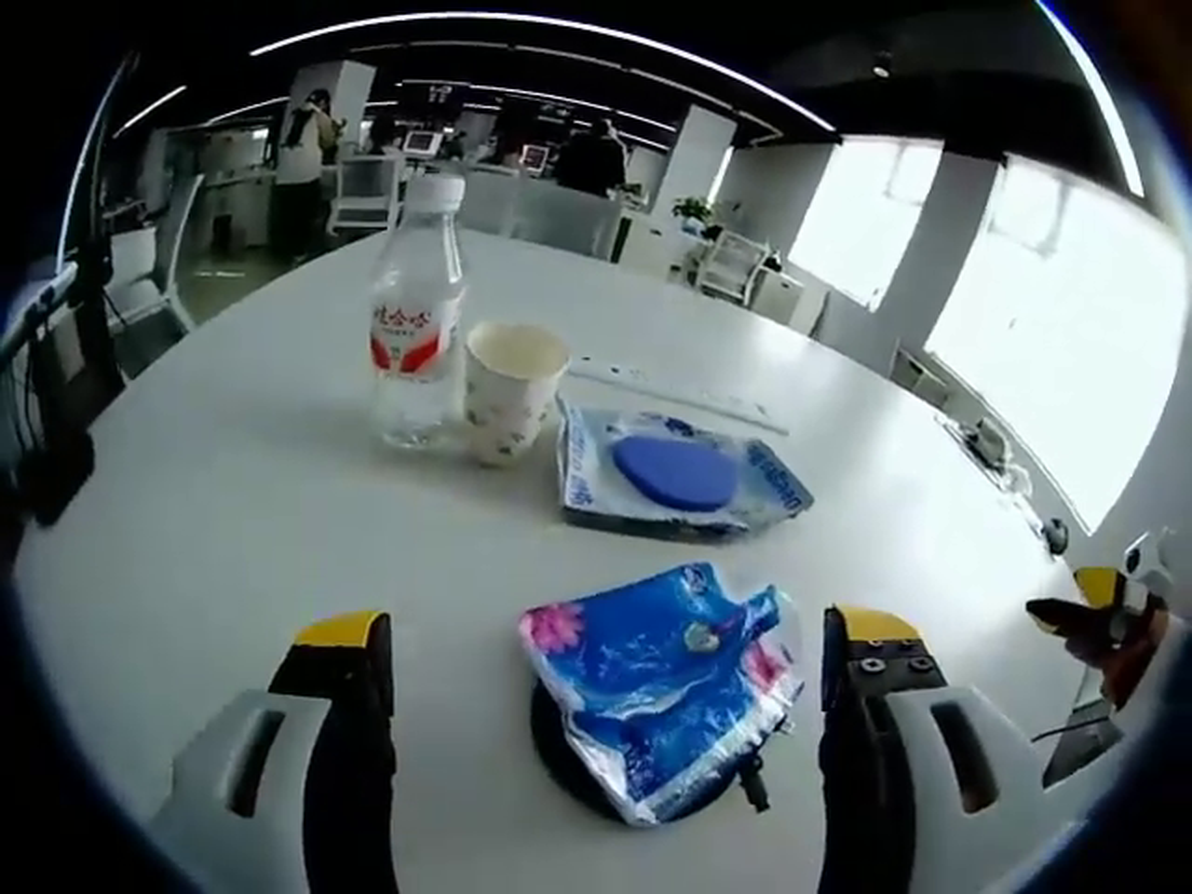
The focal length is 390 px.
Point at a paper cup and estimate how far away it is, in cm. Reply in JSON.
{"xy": [514, 362], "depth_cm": 26.8}
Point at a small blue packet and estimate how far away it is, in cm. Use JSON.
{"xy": [598, 494], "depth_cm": 26.2}
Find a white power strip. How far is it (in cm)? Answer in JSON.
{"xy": [609, 373], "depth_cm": 41.5}
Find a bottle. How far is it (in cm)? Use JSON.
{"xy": [419, 284], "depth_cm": 17.9}
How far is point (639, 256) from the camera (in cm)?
282.6
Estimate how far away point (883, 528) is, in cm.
35.7
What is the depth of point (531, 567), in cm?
21.2
